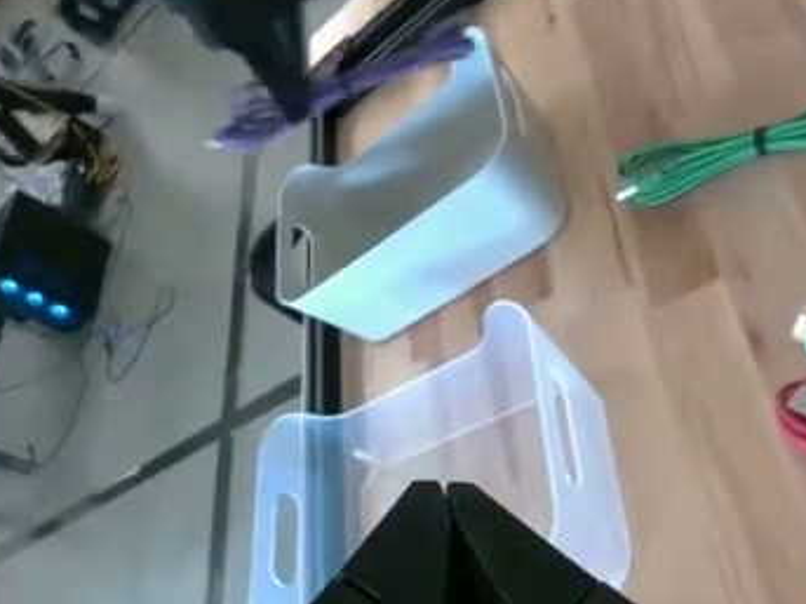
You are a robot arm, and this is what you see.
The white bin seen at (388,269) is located 39 cm from the end effector's fingertips.
